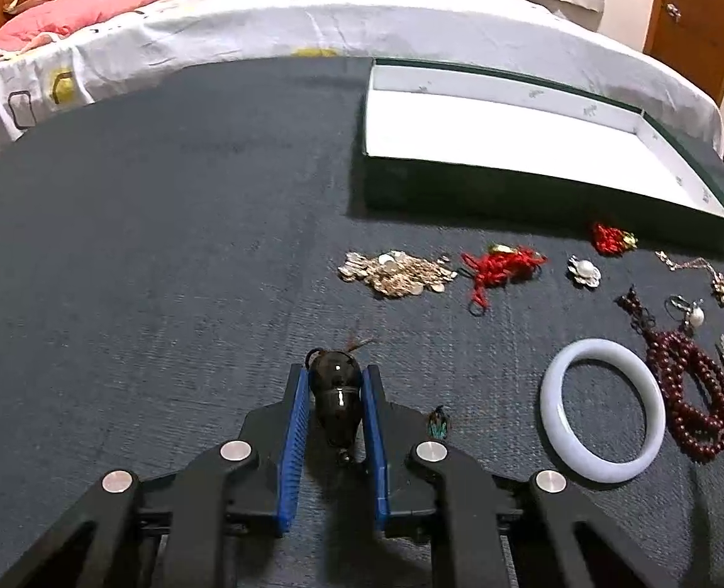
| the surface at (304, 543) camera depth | 4 inches. |
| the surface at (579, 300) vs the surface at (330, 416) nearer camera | The surface at (330, 416). |
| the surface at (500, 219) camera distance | 9 inches. |
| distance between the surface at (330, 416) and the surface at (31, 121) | 39 inches. |
